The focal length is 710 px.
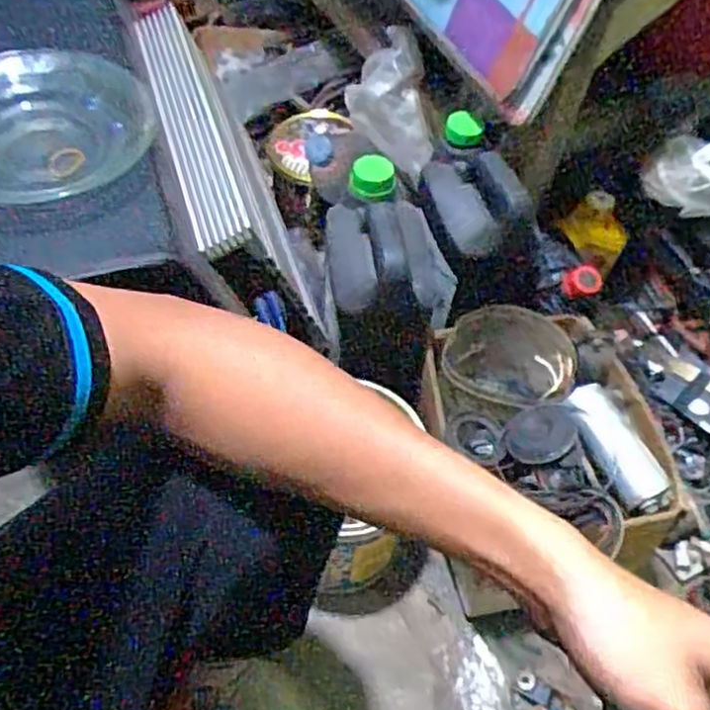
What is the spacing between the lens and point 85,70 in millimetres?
707

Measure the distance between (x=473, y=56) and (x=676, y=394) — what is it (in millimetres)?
498

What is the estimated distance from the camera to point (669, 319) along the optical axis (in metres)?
0.952

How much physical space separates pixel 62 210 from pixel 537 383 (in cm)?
51.4

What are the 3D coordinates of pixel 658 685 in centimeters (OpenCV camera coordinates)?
(12.2, 13.3, 28.4)

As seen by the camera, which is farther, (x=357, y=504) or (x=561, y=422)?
(x=561, y=422)

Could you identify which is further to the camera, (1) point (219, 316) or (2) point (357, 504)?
(1) point (219, 316)

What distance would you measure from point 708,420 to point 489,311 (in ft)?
1.063

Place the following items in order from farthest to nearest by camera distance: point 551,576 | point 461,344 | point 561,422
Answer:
point 461,344
point 561,422
point 551,576

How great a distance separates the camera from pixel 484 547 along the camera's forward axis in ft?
1.068

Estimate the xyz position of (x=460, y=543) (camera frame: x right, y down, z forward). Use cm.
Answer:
(4.9, 8.8, 33.0)

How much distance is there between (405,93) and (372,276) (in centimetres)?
31.0

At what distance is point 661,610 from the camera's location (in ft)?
0.986

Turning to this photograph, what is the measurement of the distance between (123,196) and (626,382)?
0.569 metres

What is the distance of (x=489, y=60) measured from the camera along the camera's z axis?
2.810 ft

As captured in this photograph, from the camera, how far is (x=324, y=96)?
1161 millimetres

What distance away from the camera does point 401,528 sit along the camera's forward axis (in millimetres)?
339

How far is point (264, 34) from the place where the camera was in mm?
1375

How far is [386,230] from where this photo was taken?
0.791m

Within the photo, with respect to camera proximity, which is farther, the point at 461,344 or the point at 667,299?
the point at 667,299

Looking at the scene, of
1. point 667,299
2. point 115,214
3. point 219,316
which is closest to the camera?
point 219,316

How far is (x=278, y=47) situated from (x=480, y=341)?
2.814ft

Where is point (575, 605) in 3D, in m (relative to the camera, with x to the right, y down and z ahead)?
(0.095, 0.109, 0.306)
